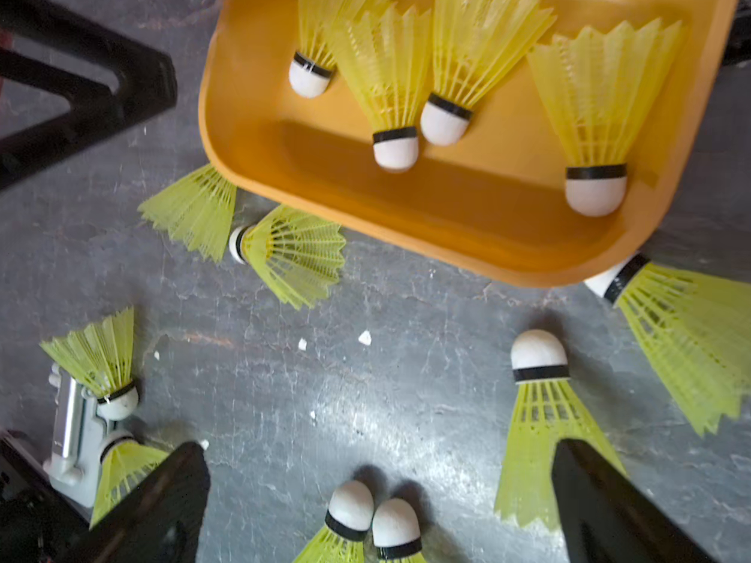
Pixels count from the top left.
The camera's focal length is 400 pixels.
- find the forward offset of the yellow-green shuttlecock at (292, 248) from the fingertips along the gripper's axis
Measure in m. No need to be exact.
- Roughly 0.19 meters
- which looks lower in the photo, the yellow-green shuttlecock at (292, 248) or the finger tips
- The finger tips
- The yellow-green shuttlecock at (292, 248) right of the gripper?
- No
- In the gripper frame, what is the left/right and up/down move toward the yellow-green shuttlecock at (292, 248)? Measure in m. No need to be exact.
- Left 0.06 meters, down 0.05 meters
